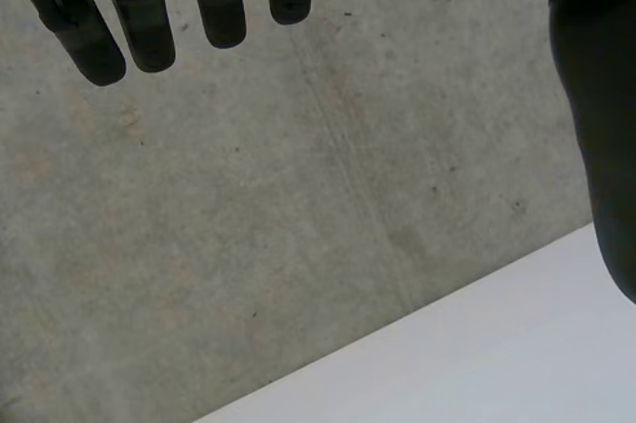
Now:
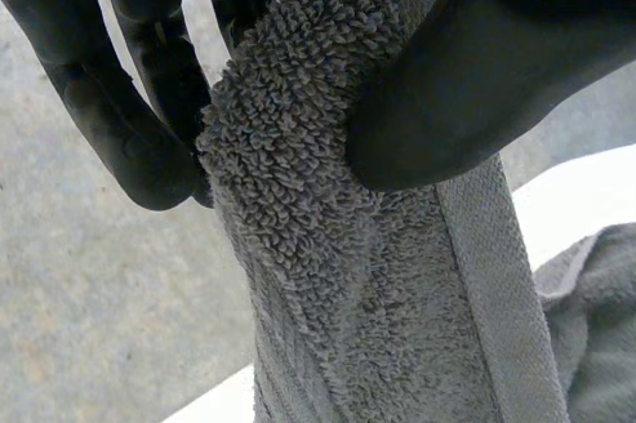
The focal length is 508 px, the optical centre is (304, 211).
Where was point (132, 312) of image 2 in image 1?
[259, 273]
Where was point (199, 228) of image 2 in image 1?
[329, 193]
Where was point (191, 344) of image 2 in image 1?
[313, 309]
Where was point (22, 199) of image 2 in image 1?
[161, 156]
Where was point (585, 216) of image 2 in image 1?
out of view
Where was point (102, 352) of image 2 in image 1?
[230, 309]
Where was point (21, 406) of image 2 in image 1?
[158, 349]
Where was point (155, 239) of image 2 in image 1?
[285, 202]
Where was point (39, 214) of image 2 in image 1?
[176, 172]
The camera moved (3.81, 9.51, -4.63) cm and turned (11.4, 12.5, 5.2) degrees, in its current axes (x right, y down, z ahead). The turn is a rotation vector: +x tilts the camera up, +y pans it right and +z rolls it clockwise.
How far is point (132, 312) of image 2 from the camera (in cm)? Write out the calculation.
Match in image 1: (259, 273)
Lens distortion: small
With the camera's turn undone = (259, 273) rotated by (-11.4, -12.5, -5.2) degrees = (149, 395)
Disparity in y = 395 - 312 = 83 px
Pixels from centre = 395 - 211 = 184 px
Depth = (focal length * move down - pixels from centre * move ahead) / disparity = (508 * 9.51 - 184 * (-4.63)) / 83 = (4831.08 - (-851.92)) / 83 = 5683 / 83 = 68.5 cm
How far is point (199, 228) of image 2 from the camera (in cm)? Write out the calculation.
Match in image 1: (329, 193)
Lens distortion: small
With the camera's turn undone = (329, 193) rotated by (-11.4, -12.5, -5.2) degrees = (220, 298)
Disparity in y = 298 - 228 = 70 px
Pixels from centre = 298 - 211 = 87 px
Depth = (focal length * move down - pixels from centre * move ahead) / disparity = (508 * 9.51 - 87 * (-4.63)) / 70 = (4831.08 - (-402.81)) / 70 = 5233.89 / 70 = 74.8 cm
